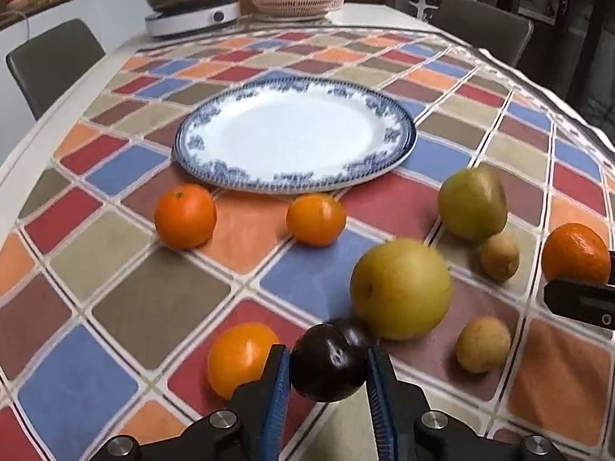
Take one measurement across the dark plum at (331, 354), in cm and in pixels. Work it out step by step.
Physical span ≈ 3.1 cm
Opposite edges: (319, 402), (341, 317)
Apparent span = sqrt((341 - 319)^2 + (402 - 317)^2) = 88 px
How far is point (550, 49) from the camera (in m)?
1.178
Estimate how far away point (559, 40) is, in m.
1.093
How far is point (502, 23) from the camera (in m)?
0.605
